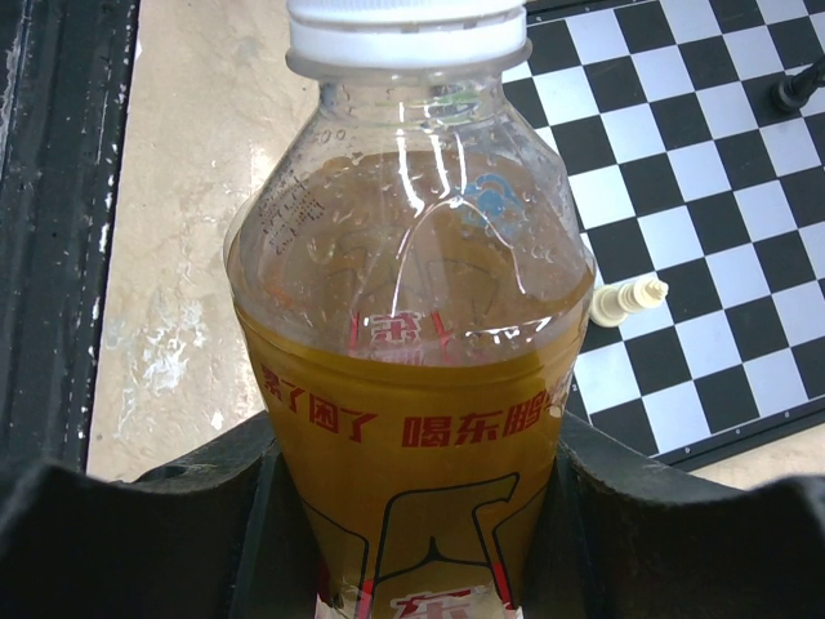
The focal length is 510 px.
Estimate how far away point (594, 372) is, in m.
0.30
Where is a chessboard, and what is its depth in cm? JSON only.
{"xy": [698, 183], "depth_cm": 32.7}
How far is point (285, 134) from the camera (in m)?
0.32
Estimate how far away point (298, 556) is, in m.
0.10
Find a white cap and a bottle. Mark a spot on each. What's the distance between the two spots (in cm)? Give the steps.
White cap: pixel (339, 32), depth ≈ 5.9 cm
Bottle: pixel (410, 267), depth ≈ 6.3 cm
Offset across the image ≈ 2.9 cm
Depth offset = 6.3 − 5.9 = 0.4 cm
Total distance = √(offset across the image² + depth offset²) = √(2.9² + 0.4²) = 2.9 cm
